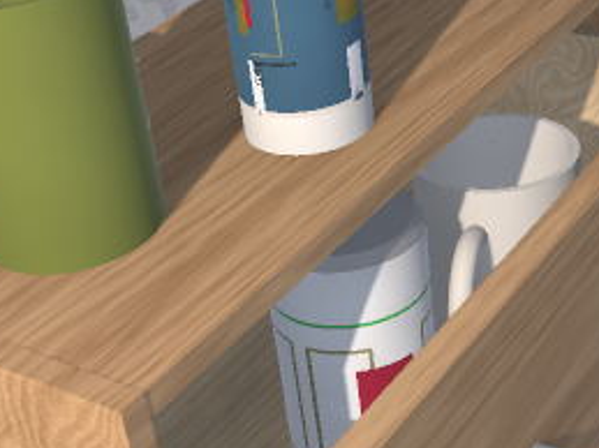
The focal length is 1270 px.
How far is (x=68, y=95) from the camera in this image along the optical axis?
386mm

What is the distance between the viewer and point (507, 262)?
41.0cm

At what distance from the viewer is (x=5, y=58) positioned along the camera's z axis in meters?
0.375

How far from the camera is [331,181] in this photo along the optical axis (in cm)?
44.5

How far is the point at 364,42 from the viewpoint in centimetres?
46.1

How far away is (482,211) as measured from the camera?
53.3cm
